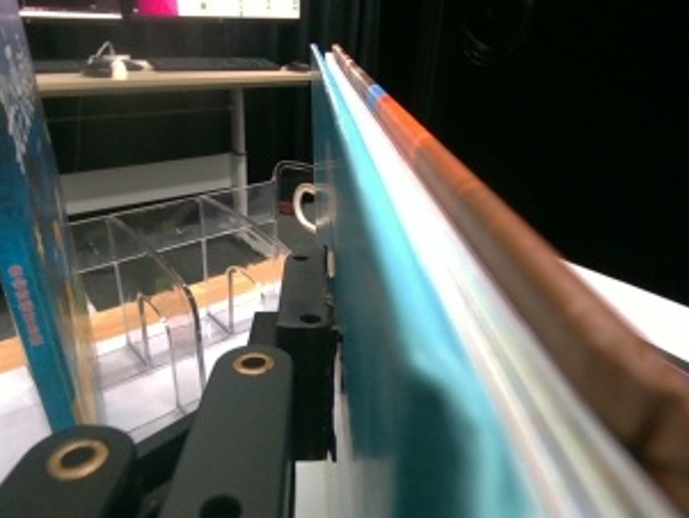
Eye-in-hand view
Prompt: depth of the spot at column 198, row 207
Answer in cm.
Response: Its depth is about 41.0 cm.

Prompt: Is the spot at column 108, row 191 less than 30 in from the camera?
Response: nope

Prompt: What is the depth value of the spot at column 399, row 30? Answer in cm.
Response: Estimated at 161.0 cm.

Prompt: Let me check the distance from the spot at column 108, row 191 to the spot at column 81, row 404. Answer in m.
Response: Best guess: 1.789 m.

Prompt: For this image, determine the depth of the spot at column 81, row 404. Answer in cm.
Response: That's 18.8 cm.

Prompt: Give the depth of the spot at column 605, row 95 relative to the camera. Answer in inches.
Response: It's 51.2 in away.

